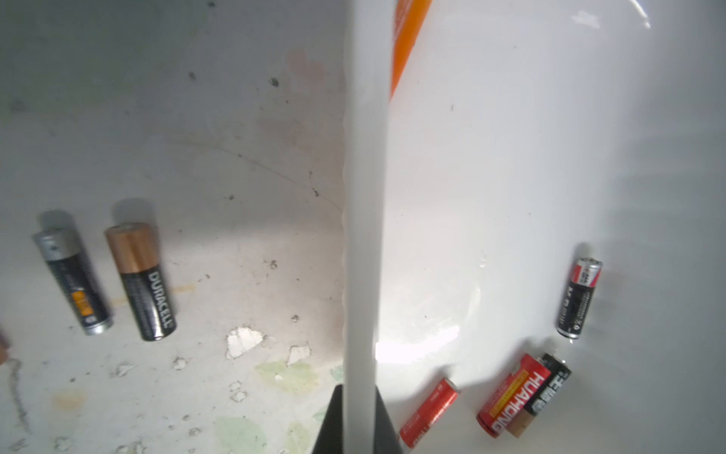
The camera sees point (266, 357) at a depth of 15 centimeters.
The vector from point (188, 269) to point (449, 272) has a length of 13 centimeters.
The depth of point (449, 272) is 13 centimeters.
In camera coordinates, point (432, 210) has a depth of 12 centimeters.
